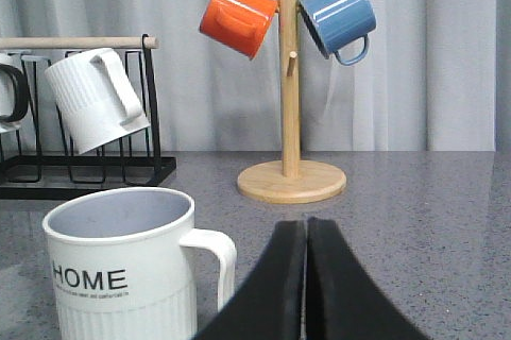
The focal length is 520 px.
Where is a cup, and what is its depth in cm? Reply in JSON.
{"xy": [128, 298], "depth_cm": 27.5}
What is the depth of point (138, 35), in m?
0.769
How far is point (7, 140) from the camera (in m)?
0.732
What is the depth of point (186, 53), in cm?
79.3
